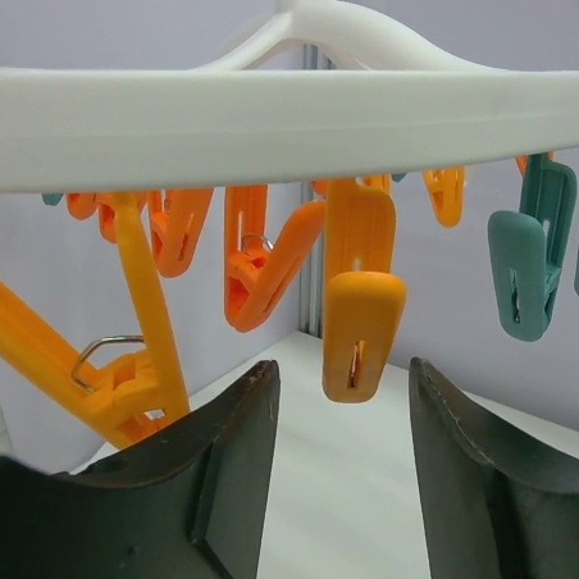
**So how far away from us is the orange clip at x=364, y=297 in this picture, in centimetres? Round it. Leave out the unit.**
10

